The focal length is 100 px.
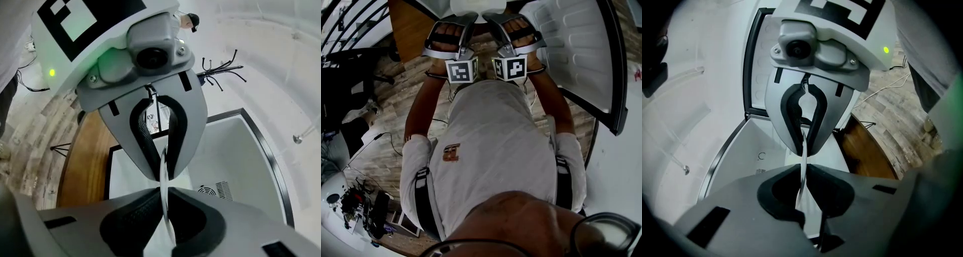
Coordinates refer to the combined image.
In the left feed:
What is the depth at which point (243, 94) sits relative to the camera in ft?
10.197

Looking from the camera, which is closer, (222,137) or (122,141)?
(122,141)

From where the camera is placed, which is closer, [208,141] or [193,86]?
[193,86]

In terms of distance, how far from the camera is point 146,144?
112mm

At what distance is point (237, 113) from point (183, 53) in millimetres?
266

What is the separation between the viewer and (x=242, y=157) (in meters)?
0.254

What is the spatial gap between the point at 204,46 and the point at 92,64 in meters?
5.067

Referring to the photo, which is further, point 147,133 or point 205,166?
point 205,166

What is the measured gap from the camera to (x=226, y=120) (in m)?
0.252

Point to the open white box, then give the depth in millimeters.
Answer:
[254, 165], 198 millimeters

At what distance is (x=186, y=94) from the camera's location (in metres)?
0.096

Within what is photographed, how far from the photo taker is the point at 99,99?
94mm

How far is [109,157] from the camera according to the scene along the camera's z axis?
33.3cm

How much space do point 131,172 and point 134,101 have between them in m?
0.336

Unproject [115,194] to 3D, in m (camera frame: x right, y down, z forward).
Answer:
(-0.147, 0.208, 0.268)

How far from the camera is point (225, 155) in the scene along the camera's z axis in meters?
0.361

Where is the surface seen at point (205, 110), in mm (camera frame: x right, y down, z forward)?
(46, -20, 99)

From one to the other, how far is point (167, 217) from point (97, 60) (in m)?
0.152
